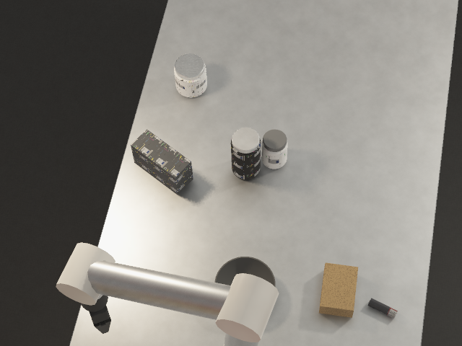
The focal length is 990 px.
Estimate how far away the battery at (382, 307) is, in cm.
239.0
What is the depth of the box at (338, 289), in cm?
242.6
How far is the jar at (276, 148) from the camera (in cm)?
257.4
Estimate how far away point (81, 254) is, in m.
2.003
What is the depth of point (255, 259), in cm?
242.5
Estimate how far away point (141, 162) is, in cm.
256.9
